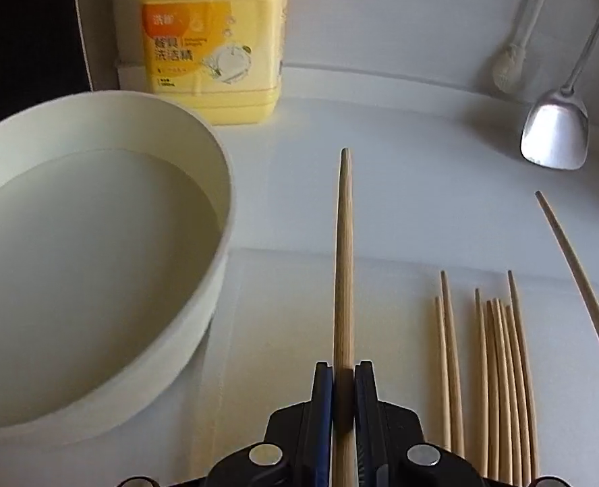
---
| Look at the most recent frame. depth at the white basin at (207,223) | 30 centimeters |
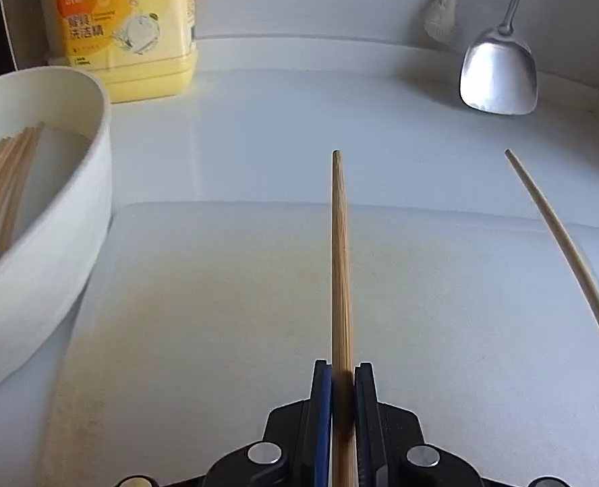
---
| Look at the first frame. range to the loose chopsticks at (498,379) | 24 centimeters |
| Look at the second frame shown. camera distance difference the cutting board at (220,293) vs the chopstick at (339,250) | 5 centimeters |
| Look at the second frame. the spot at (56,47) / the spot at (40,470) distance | 47 centimeters |
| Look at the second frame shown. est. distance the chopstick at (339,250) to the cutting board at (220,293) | 8 centimeters |
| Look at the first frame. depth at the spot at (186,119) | 30 centimeters |
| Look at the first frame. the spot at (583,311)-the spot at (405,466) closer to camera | the spot at (405,466) |
